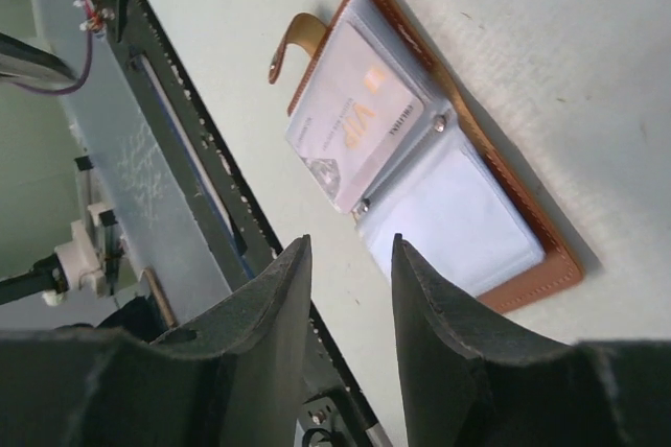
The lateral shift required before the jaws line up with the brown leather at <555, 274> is 76 mm to the right.
